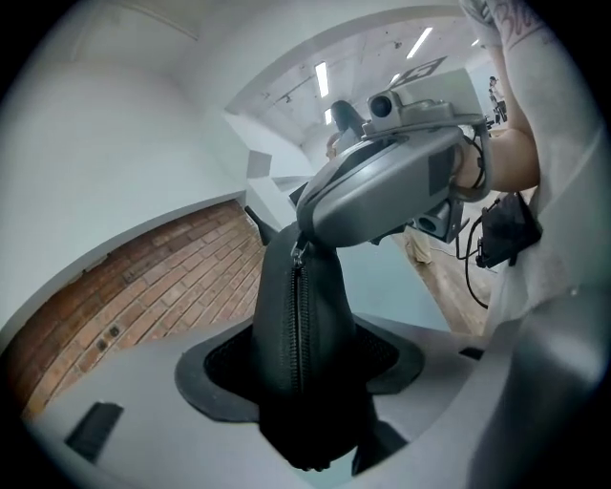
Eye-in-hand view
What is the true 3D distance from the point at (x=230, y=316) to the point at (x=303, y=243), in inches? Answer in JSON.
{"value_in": 30.9}
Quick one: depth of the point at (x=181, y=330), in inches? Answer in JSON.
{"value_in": 17.3}
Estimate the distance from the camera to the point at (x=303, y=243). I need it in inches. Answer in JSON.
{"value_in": 3.2}
